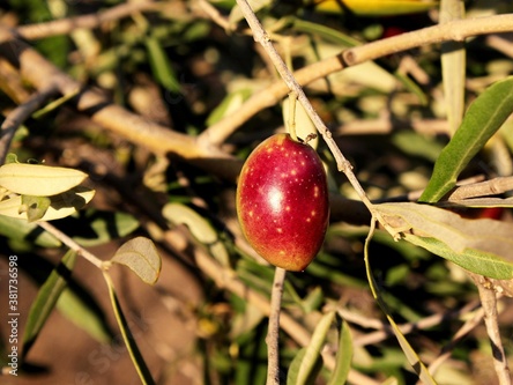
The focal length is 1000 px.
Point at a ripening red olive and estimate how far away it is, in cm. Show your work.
Position in the image: (283, 201)
Endpoints: (277, 134), (289, 269)
Span in pixels = √((289 − 277)² + (269 − 134)²) = 136 px
True span ≈ 2.4 cm
Depth = focal length × true span / span in pixels = 1000 × 2.4 / 136 = 17.6 cm
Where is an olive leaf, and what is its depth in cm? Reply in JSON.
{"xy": [458, 230], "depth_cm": 15.5}
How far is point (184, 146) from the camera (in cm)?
24.7
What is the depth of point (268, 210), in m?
0.175
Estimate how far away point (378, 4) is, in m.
0.228
